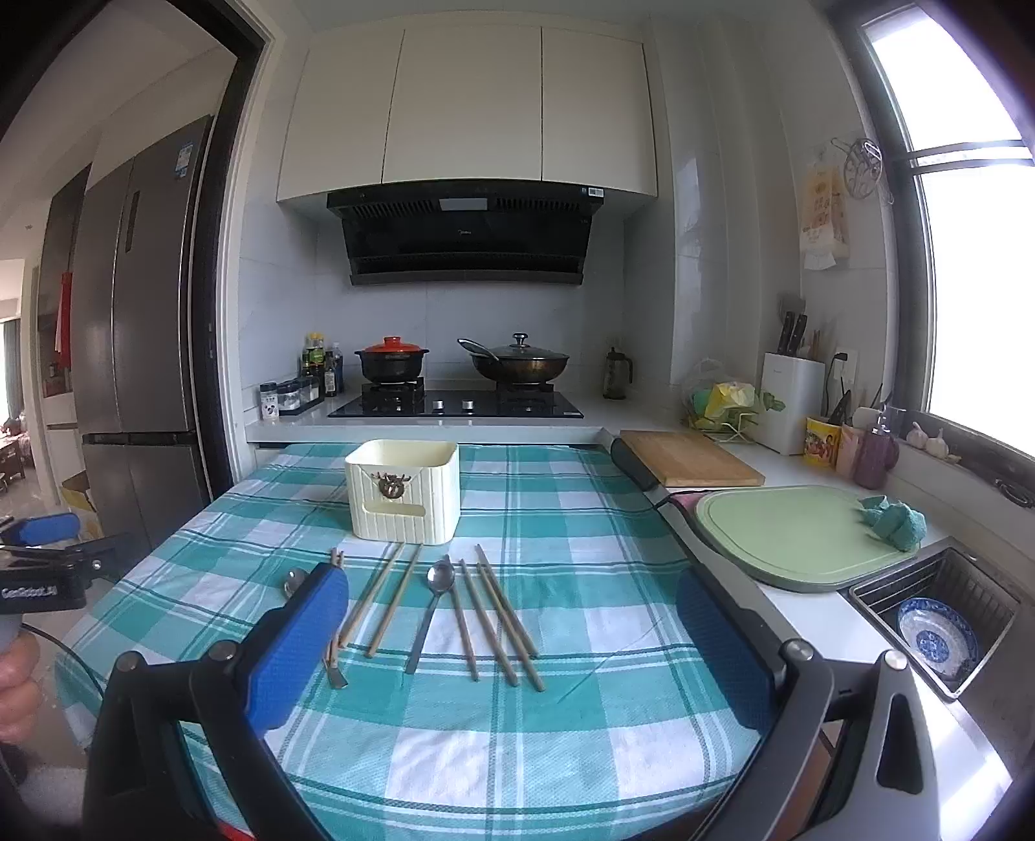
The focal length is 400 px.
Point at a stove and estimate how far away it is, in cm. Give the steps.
Location: (400, 398)
Edges: (358, 397), (565, 398)
Span in the image = sqrt((565 - 358)^2 + (398 - 397)^2) = 207 px
Real span: about 70.4 cm
Distance from the camera = focal length * real span / span in the image = 400 * 70.4 / 207 = 136.0 cm
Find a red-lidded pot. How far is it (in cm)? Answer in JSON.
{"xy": [393, 360], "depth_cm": 120.6}
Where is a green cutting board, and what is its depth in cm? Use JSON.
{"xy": [806, 538], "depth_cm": 42.3}
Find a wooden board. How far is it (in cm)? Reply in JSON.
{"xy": [684, 459], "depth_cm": 72.0}
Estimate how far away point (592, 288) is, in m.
1.479
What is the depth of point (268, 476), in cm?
78.5
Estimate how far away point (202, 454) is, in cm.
93.3
